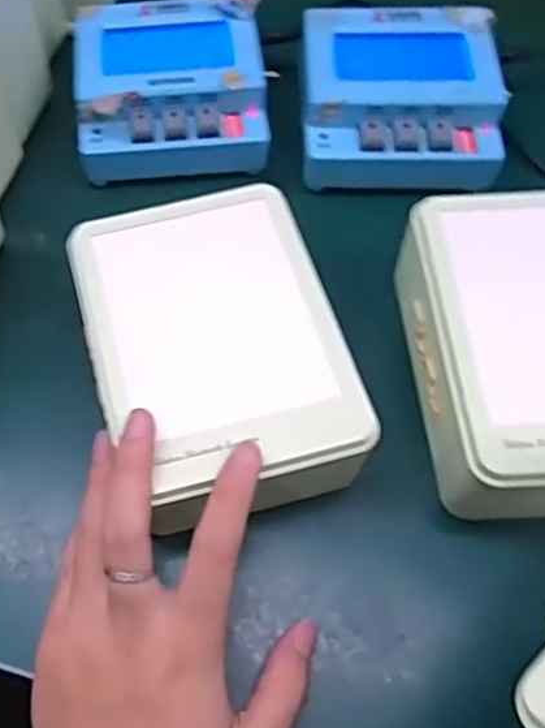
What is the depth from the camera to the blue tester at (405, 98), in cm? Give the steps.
Opposite edges: (302, 98), (509, 98)
Actual span across the line of sight ≈ 11.5 cm
Apparent span = 509 - 302 = 207 px
Focal length ≈ 760 px
Distance from the camera = focal length · actual span / apparent span = 760 · 11.5 / 207 = 42.2 cm
